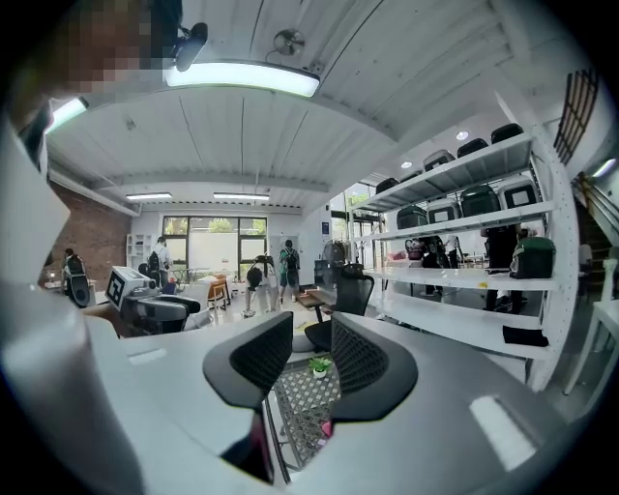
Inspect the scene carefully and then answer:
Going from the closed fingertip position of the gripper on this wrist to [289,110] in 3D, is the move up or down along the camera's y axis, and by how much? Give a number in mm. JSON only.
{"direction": "up", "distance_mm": 1595}

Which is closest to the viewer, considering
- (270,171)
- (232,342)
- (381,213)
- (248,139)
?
(232,342)

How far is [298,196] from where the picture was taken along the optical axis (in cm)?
425.5

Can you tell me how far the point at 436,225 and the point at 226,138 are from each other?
2682 millimetres

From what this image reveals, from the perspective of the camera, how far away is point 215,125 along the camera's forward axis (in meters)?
1.39

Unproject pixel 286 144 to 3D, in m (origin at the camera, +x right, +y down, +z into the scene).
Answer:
(-0.364, -1.490, 1.990)

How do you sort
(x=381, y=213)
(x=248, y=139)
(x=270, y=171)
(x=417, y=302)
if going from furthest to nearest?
(x=270, y=171), (x=381, y=213), (x=248, y=139), (x=417, y=302)

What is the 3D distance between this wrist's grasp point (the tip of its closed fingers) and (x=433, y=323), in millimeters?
1545

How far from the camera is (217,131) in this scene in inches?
59.44

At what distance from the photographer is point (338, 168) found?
273.8cm

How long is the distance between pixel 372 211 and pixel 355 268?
95.4cm

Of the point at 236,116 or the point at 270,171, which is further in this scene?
the point at 270,171

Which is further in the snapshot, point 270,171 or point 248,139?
point 270,171

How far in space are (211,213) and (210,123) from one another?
11.141 ft

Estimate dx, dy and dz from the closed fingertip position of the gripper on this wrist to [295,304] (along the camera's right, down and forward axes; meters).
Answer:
(-0.383, 1.601, 3.512)

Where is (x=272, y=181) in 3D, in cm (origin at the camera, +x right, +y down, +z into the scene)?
(-79.9, -125.6, 287.5)

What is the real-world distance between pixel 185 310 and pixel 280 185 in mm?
3056

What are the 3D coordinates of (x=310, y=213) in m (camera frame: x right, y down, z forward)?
(0.020, -0.942, 4.846)

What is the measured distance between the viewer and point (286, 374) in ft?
1.97

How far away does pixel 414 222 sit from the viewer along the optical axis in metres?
1.23

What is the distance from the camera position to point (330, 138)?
190.1 cm

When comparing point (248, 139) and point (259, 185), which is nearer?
point (248, 139)

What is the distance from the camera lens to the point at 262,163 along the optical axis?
7.950ft

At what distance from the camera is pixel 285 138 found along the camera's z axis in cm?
185.8

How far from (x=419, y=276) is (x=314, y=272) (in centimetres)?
389.8

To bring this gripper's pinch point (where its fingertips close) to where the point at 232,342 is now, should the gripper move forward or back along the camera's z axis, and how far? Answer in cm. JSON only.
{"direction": "back", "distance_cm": 5.6}

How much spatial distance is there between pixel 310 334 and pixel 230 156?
2.85 meters
